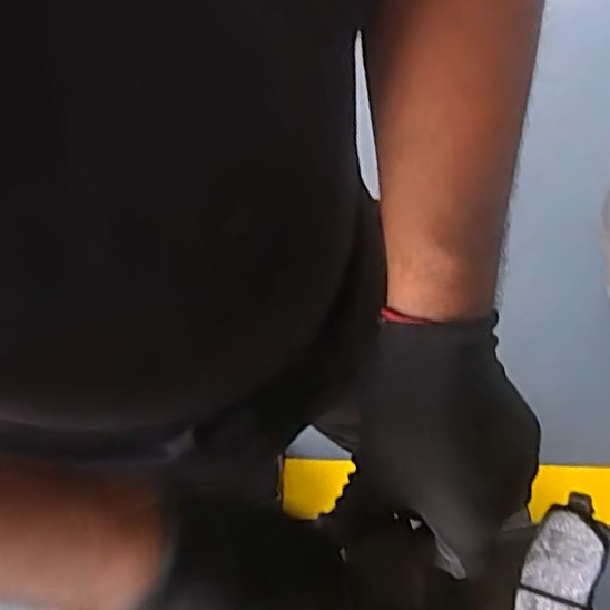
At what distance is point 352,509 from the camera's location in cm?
39.4

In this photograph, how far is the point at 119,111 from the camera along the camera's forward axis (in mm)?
250

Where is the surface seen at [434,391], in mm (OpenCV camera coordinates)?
(63, 42, 343)

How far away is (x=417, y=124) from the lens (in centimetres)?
34.9

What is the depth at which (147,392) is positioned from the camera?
0.37m

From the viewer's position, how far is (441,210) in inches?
13.59

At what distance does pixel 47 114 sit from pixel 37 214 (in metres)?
0.04

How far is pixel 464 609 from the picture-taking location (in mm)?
427

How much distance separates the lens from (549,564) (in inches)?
15.72

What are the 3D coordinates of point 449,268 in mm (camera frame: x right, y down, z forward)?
(69, -16, 345)

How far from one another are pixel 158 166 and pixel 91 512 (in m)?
0.14

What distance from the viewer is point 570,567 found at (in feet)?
1.28

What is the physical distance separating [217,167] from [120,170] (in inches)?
1.54

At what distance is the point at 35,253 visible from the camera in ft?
0.89

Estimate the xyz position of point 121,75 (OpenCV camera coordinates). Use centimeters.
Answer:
(-5.2, -6.6, 23.9)

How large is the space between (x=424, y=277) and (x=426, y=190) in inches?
1.56

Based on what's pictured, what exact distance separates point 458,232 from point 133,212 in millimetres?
146
